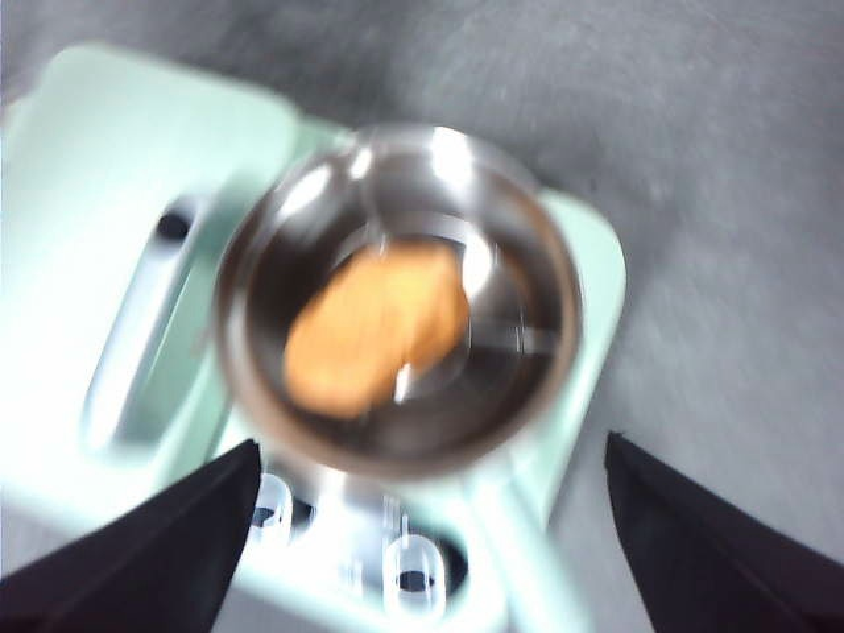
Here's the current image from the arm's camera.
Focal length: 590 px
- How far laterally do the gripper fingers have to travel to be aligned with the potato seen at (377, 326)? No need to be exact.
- left 23 millimeters
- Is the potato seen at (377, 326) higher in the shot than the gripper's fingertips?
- yes
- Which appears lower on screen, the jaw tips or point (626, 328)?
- the jaw tips
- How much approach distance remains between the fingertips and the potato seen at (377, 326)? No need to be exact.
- about 120 millimeters
